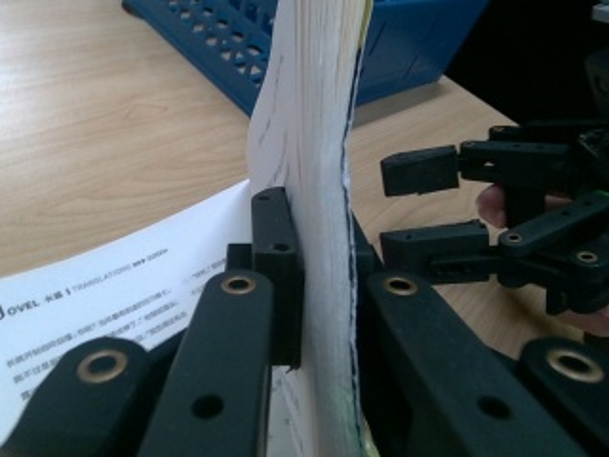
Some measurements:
With the surface at [273, 212] set to zero depth, the white printed page near [58, 315] sits at 6.4 cm.
With the surface at [288, 337] set to zero depth, the surface at [198, 86] sits at 21.9 cm.
With the surface at [324, 412] set to zero depth, the surface at [539, 328] sits at 17.7 cm.
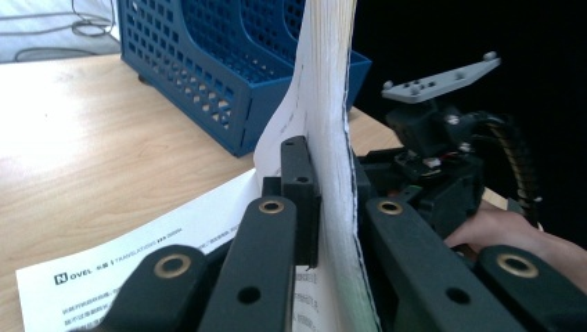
With the white printed sheet near [98, 285] set to zero depth, the surface at [190, 89] sits at 15.1 cm.
With the surface at [87, 316] set to zero depth, the surface at [13, 183] sits at 5.3 cm.
With the surface at [471, 148] set to zero depth, the surface at [212, 114] sits at 14.7 cm.
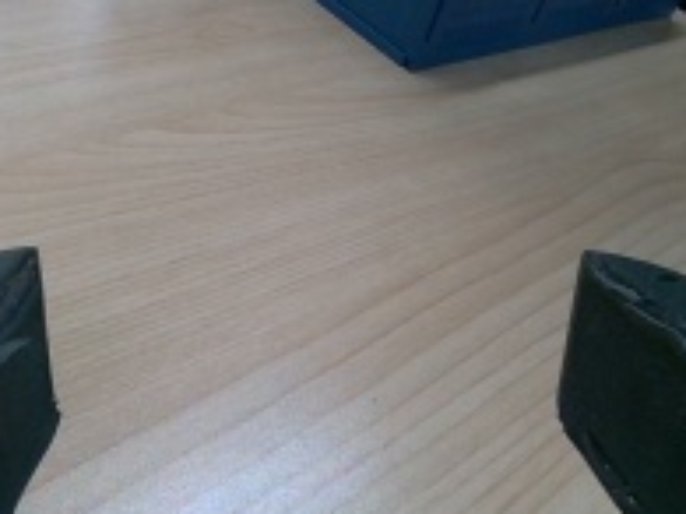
With the surface at [230, 505] set to zero depth, the surface at [26, 188] sits at 5.6 cm.
With the surface at [367, 487] set to zero depth, the surface at [441, 117] sits at 14.8 cm.
